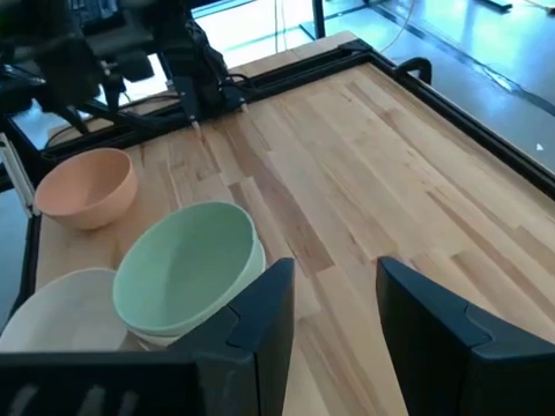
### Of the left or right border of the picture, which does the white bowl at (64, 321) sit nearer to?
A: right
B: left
B: left

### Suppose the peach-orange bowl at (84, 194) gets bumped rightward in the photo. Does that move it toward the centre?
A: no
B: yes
B: yes

